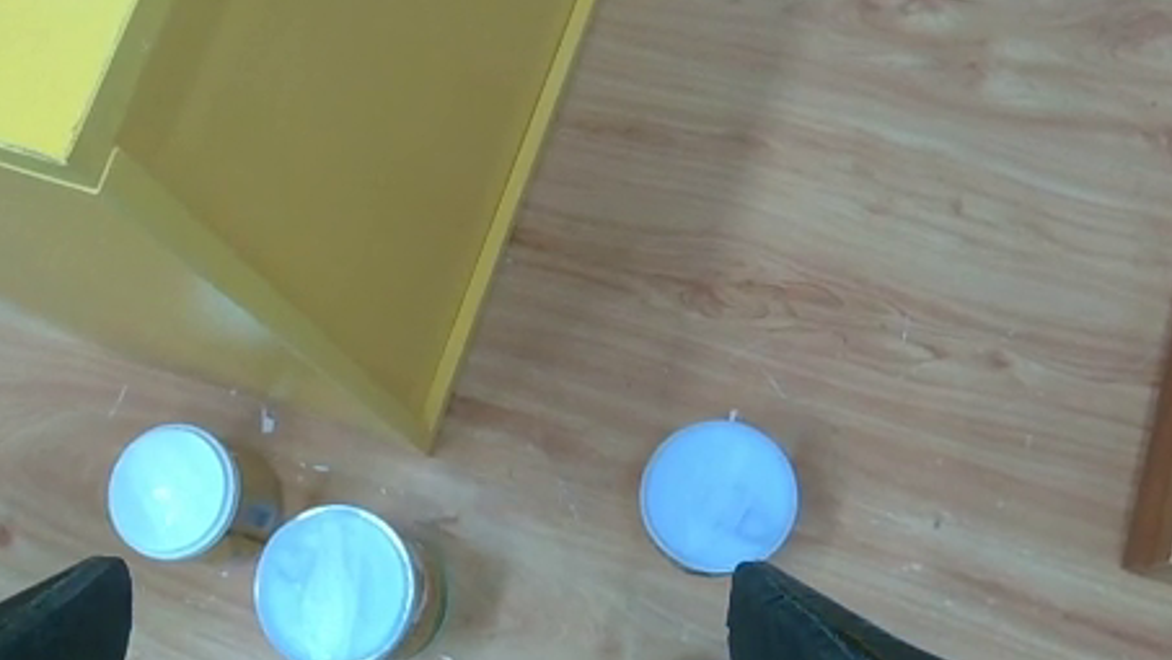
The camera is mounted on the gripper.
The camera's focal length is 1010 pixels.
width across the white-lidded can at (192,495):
9 cm.
